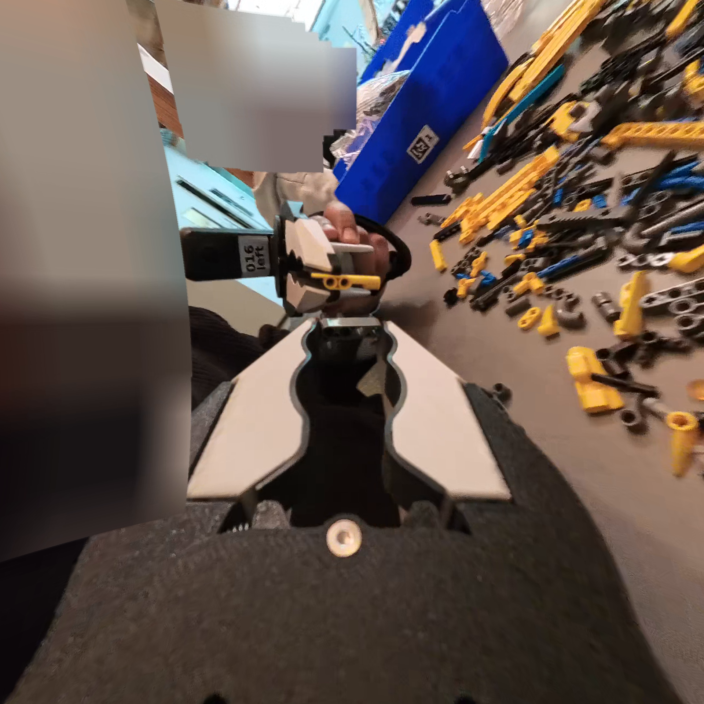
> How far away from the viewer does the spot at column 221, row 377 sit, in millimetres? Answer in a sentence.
Relative to the camera, the spot at column 221, row 377 sits at a depth of 343 millimetres.
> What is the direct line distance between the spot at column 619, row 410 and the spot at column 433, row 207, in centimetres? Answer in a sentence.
The 3D distance between the spot at column 619, row 410 and the spot at column 433, row 207 comes to 34 centimetres.
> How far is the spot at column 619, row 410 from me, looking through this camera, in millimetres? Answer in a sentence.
The spot at column 619, row 410 is at a depth of 135 millimetres.
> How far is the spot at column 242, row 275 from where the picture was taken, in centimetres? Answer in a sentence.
The spot at column 242, row 275 appears at a camera distance of 28 centimetres.
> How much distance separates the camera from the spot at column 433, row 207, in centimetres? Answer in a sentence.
The spot at column 433, row 207 is at a depth of 39 centimetres.
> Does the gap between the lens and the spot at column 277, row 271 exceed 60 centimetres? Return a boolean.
false
